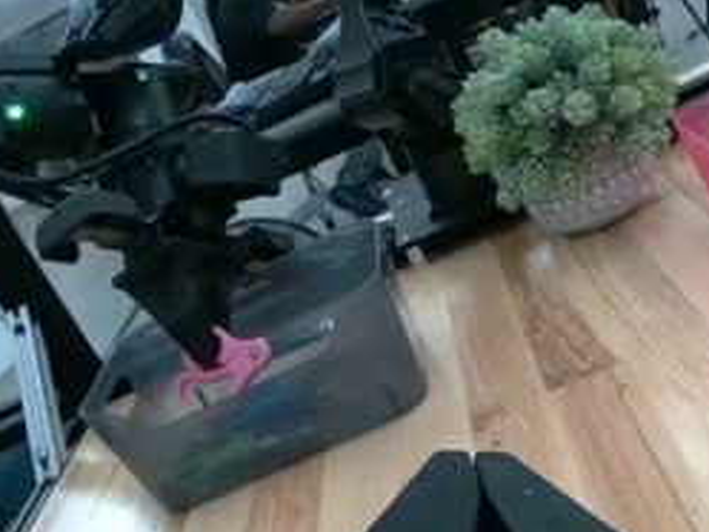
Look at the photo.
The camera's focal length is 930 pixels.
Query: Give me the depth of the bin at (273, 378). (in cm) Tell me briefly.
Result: Seen from the camera, the bin at (273, 378) lies at a depth of 52.4 centimeters.
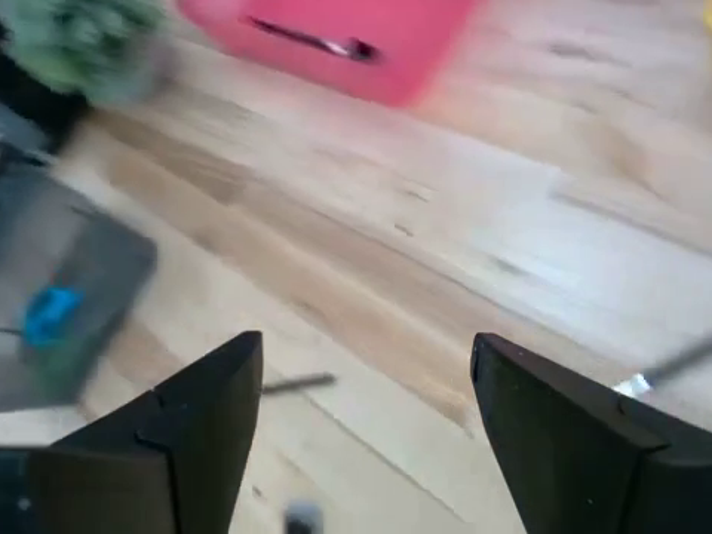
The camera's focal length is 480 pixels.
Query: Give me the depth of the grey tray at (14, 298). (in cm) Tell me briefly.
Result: Seen from the camera, the grey tray at (14, 298) lies at a depth of 50.2 centimeters.
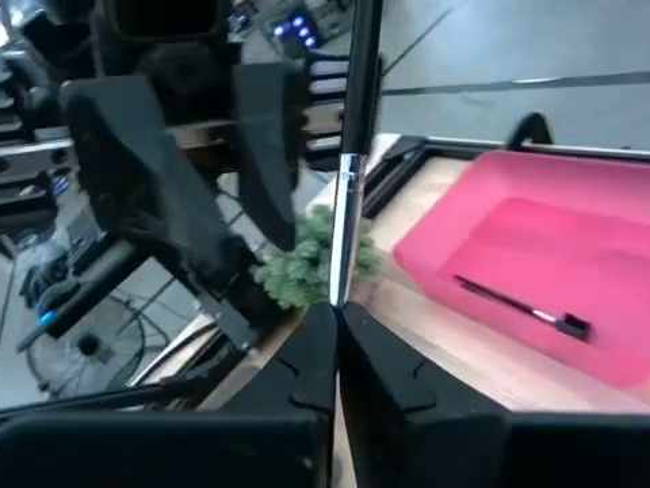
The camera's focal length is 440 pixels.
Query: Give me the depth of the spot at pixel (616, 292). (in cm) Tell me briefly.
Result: Seen from the camera, the spot at pixel (616, 292) lies at a depth of 41.9 centimeters.
